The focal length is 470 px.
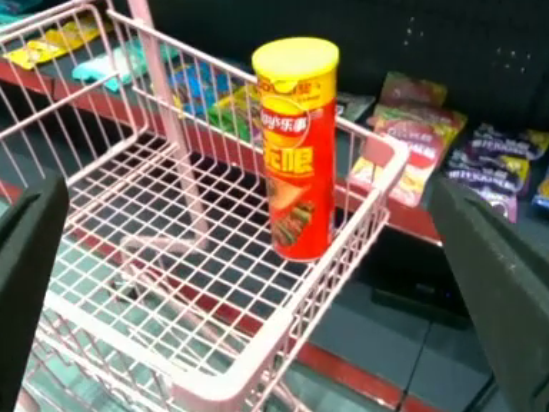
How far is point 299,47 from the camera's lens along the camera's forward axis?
15.27 inches

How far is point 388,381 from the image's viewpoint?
0.92 meters

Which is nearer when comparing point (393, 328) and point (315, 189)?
point (315, 189)

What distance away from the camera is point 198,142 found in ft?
2.66

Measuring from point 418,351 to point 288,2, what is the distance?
0.73 meters

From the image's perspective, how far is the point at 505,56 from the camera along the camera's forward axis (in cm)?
81.3

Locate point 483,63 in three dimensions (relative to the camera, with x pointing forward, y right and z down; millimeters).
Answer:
(832, 350, -239)

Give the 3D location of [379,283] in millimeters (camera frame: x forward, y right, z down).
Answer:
(1025, 222, 169)

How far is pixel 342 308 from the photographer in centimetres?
102.4

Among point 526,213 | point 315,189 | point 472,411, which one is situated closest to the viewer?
point 315,189

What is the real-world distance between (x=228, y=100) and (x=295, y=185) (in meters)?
0.46

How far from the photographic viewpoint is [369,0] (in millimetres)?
847

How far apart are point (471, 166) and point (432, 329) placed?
391mm

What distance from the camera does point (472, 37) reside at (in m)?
0.81

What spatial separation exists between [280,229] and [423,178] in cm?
34.5

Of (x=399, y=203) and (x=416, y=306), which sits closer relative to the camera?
(x=399, y=203)

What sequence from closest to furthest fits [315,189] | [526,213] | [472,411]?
[315,189] → [526,213] → [472,411]

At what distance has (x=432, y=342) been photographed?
0.97 m

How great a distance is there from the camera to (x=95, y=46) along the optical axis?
1.02 meters

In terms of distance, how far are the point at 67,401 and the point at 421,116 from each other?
0.90 meters

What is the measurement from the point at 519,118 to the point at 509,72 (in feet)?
0.28

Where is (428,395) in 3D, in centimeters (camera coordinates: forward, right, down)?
(90.7, 28.7, 35.9)

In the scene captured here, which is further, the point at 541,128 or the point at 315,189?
the point at 541,128
